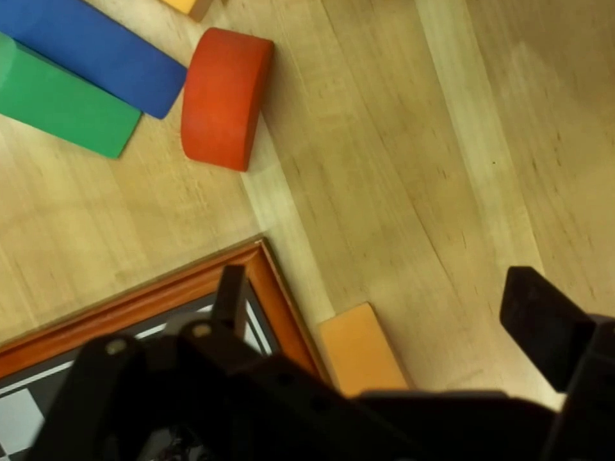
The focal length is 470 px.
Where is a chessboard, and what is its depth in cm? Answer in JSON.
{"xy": [90, 323], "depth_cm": 30.9}
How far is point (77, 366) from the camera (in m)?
0.10
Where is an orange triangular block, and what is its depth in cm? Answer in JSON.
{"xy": [363, 351], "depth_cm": 30.6}
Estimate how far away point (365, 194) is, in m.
0.29
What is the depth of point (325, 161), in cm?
29.3
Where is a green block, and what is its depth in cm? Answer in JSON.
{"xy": [61, 105], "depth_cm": 26.3}
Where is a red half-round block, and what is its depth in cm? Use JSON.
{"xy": [225, 100], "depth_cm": 25.1}
